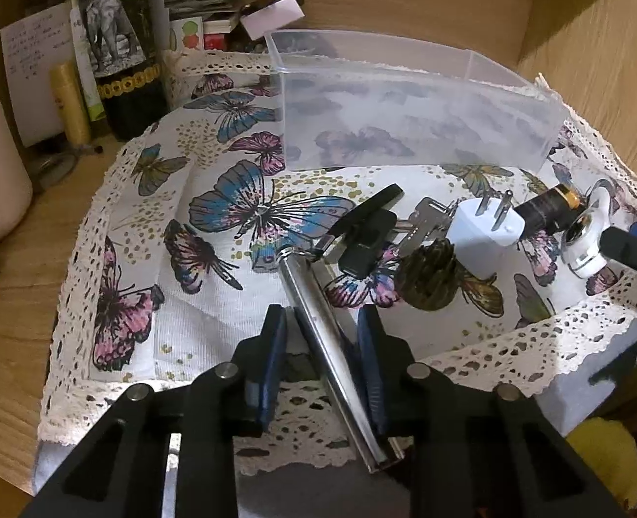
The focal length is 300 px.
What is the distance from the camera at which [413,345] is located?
0.122 m

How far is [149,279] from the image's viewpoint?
0.128 metres

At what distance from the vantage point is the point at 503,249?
129 mm

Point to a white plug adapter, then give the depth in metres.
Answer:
(482, 234), 0.134 metres

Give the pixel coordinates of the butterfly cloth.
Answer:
[224, 215]

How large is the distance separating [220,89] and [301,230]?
220 millimetres

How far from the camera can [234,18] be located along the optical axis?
248 millimetres

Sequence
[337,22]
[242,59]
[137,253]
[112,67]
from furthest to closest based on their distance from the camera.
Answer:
[337,22] > [242,59] > [112,67] > [137,253]

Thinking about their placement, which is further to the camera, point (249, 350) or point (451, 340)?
point (451, 340)

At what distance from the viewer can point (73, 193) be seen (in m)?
0.187

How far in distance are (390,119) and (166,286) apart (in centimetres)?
16.1

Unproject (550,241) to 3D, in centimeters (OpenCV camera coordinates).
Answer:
(16.7, -0.9, 16.9)

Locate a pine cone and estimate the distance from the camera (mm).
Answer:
[428,276], 145 mm

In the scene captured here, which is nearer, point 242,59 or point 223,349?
point 223,349

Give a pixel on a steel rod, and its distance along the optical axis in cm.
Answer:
(323, 338), 11.0 cm

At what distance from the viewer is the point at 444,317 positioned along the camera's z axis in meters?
0.132

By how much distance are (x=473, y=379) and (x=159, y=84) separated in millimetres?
332

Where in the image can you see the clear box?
(411,117)

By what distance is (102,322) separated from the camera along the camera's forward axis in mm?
114

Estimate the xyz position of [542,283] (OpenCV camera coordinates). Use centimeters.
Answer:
(13.6, 1.7, 14.6)

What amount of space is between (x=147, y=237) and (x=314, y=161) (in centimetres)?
11.6

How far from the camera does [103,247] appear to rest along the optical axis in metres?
0.142
